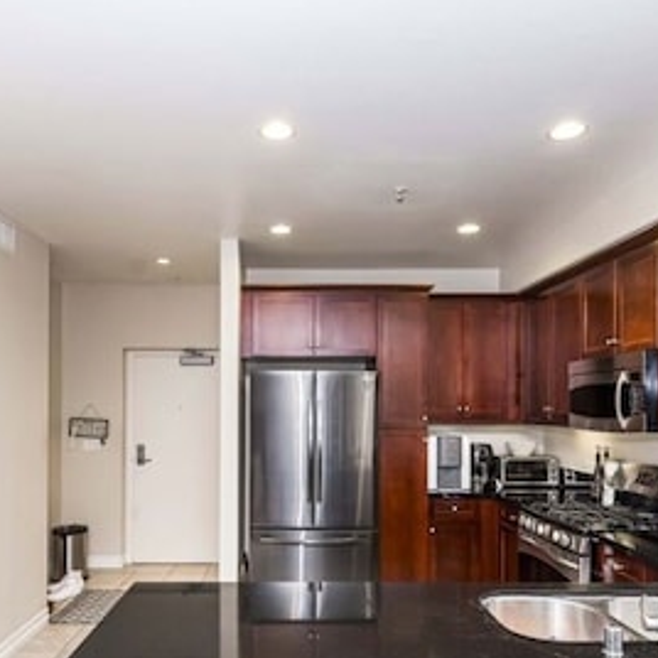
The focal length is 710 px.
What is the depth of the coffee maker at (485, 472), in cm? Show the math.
Edges: (485, 442), (485, 495)
Physical size: about 37.4 cm
Size in the image = 495 - 442 = 53 px
Depth = focal length * physical size / size in the image = 710 * 37.4 / 53 = 501.0 cm
